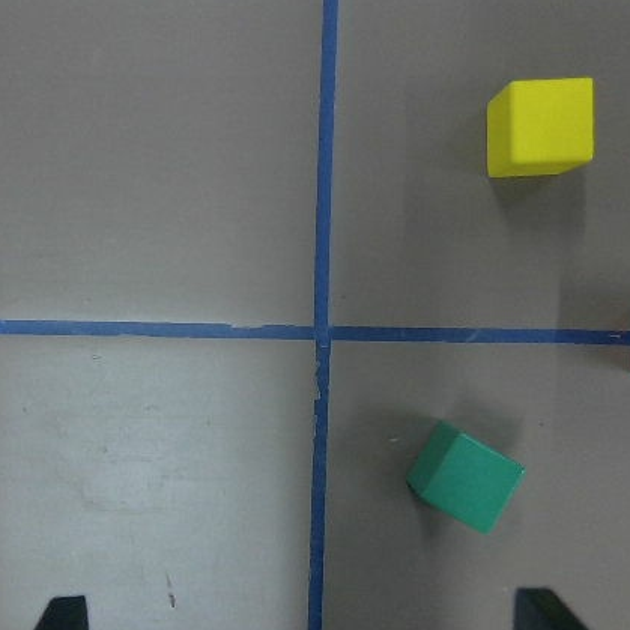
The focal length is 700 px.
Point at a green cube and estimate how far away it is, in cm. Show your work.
Location: (459, 475)
Edge pixels: (421, 453), (508, 503)
Apparent span = √((508 − 421)² + (503 − 453)²) = 100 px
Physical span ≈ 6.2 cm
Depth = focal length × physical span / apparent span = 700 × 6.2 / 100 = 43.4 cm
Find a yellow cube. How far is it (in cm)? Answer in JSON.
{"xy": [540, 118], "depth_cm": 41.9}
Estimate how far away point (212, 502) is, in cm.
49.4
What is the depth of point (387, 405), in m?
0.485
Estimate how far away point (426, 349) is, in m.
0.482
